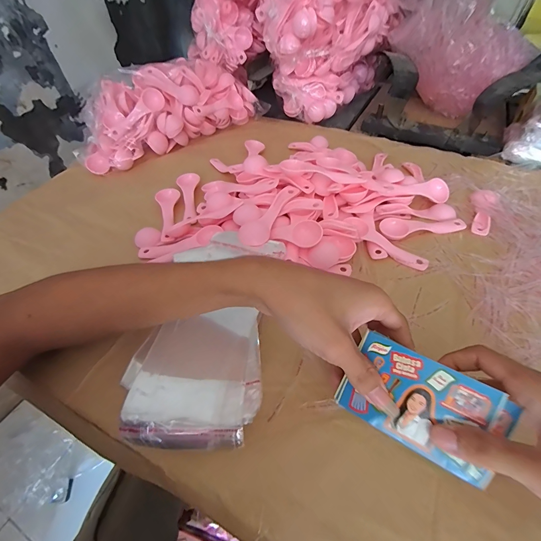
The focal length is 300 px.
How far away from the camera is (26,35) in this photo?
0.80m

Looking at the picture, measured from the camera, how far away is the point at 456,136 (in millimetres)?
534

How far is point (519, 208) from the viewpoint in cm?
40.1

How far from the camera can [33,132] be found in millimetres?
880

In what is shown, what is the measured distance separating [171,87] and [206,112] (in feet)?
0.27

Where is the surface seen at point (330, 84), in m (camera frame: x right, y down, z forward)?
(0.116, -0.362, 0.577)

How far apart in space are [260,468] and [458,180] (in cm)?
47.6

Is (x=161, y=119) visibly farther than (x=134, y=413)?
Yes

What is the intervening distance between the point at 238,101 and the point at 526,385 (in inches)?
24.10

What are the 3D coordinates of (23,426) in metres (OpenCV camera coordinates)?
(-0.919, 0.578, 1.104)

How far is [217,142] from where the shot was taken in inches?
22.74

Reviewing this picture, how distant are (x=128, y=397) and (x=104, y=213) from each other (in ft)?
1.05

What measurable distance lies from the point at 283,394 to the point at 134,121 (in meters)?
0.50

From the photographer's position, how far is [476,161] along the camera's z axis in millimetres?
513

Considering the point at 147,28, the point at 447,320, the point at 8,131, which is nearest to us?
the point at 447,320

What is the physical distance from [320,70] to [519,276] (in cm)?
49.2

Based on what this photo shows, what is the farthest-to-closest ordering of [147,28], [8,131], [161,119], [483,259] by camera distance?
[147,28] > [8,131] > [161,119] > [483,259]

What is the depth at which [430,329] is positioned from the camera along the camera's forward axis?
30.1cm

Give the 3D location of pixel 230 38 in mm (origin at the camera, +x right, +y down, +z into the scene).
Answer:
(-80, -466, 595)

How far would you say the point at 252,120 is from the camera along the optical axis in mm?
628

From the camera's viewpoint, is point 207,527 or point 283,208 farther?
point 207,527

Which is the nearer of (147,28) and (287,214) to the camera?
(287,214)

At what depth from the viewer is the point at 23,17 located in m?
0.78
